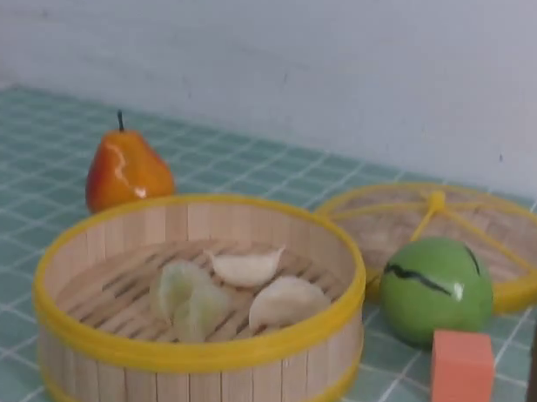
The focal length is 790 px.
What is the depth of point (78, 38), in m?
1.074
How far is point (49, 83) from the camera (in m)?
1.128
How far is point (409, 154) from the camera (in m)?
0.867
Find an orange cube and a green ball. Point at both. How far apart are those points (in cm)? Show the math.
Orange cube: at (460, 350), depth ≈ 50.5 cm
Green ball: at (438, 289), depth ≈ 53.8 cm
Gap in the image plane ≈ 3.5 cm
Depth gap = 53.8 − 50.5 = 3.3 cm
Straight-line distance = √(gap in the image plane² + depth gap²) = √(3.5² + 3.3²) = 4.8 cm
